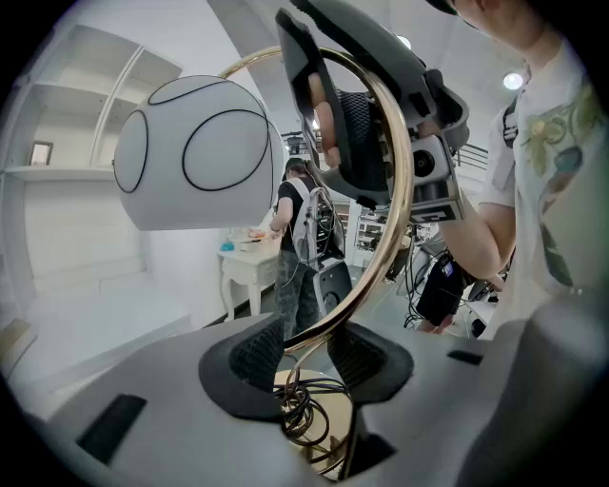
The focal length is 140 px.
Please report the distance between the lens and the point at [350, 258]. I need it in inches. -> 138.9in from the camera.
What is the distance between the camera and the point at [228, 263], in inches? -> About 44.2in from the camera.
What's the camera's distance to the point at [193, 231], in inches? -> 36.2in from the camera.
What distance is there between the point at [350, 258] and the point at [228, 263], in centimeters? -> approx 300.1cm
